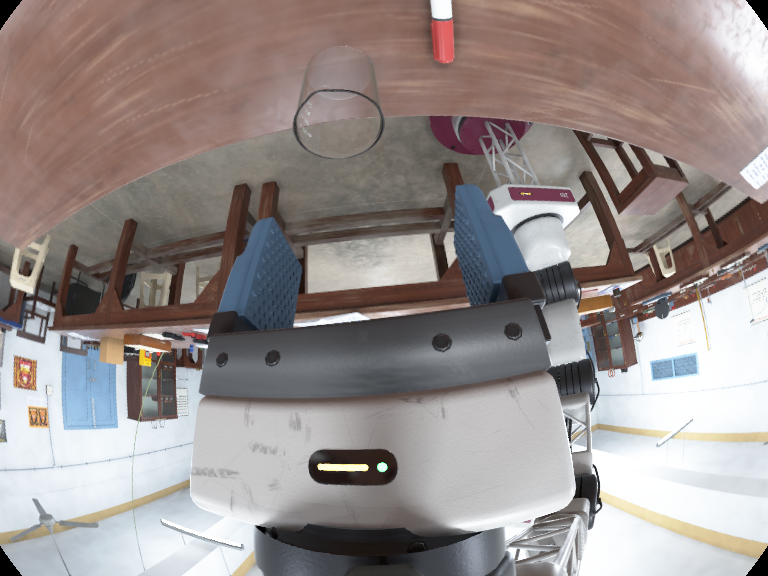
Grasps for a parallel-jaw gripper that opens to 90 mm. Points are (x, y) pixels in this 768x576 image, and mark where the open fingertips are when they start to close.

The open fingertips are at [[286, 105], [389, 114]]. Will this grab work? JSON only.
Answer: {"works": true}

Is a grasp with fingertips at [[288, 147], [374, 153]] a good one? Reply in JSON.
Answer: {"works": false, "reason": "slips"}

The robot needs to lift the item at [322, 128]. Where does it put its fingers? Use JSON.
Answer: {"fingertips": [[285, 109], [392, 108]]}

